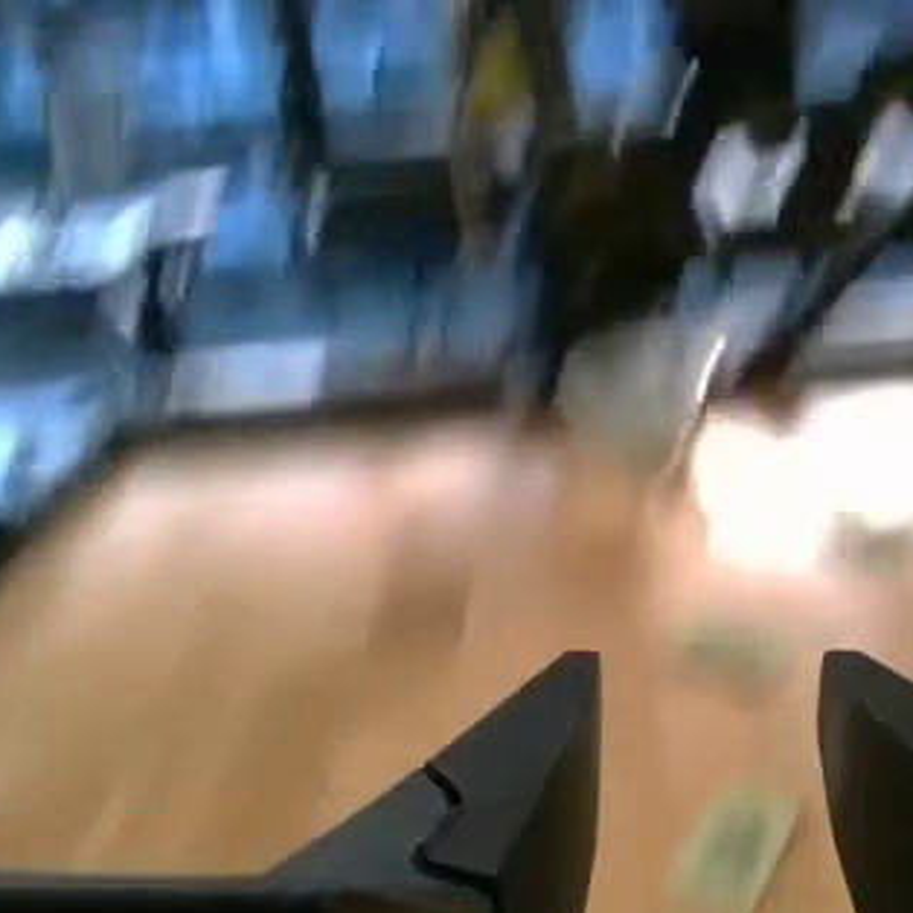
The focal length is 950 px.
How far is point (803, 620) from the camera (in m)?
0.465
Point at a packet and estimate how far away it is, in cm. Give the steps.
Location: (734, 853)
Edge pixels: (693, 834), (774, 874)
Span in the image = sqrt((774 - 693)^2 + (874 - 834)^2) = 90 px
Actual span ≈ 3.2 cm
Distance from the camera = focal length * actual span / span in the image = 950 * 3.2 / 90 = 33.8 cm
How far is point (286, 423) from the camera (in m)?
0.732
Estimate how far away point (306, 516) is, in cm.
60.5
